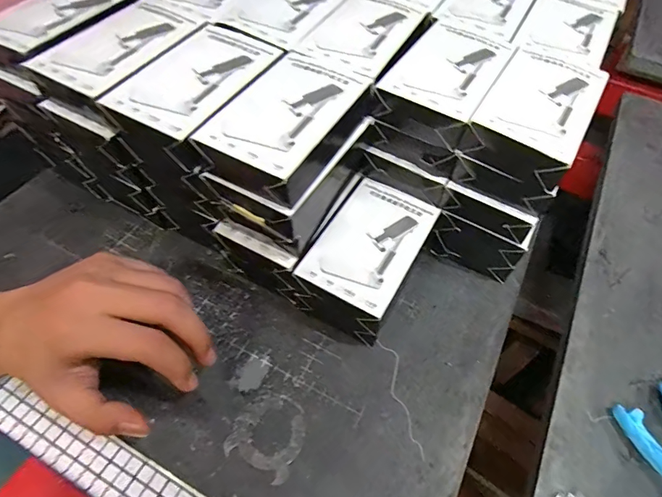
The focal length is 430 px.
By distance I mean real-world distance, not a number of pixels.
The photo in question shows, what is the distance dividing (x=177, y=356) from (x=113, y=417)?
5.0 cm

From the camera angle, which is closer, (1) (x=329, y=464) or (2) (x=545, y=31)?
(1) (x=329, y=464)

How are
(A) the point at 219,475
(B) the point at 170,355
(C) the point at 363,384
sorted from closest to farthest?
(B) the point at 170,355 < (A) the point at 219,475 < (C) the point at 363,384

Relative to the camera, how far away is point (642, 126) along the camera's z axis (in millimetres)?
493

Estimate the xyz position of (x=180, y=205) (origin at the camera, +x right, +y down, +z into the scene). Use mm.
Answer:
(-122, -35, 346)

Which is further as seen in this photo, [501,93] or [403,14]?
[403,14]

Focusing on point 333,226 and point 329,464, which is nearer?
point 329,464

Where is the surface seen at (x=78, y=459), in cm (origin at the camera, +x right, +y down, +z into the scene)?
(-16.5, 13.8, 27.9)

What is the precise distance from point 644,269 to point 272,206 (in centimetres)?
34.2

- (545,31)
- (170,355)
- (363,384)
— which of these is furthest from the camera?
(545,31)

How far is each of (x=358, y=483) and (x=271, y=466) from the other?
0.188ft

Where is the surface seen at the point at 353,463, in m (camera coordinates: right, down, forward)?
(0.015, 0.143, 0.284)

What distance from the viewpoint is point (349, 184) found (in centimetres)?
35.4

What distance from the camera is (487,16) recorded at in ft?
1.198

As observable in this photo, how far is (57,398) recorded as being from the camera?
0.255 metres

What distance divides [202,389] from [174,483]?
60mm

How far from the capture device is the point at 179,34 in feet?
1.053

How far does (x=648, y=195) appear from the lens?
435mm

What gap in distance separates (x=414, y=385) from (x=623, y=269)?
0.226 metres

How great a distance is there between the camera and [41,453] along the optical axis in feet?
0.916

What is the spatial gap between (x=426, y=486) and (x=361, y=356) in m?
0.096

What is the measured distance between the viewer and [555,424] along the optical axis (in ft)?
0.988

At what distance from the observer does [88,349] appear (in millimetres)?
242
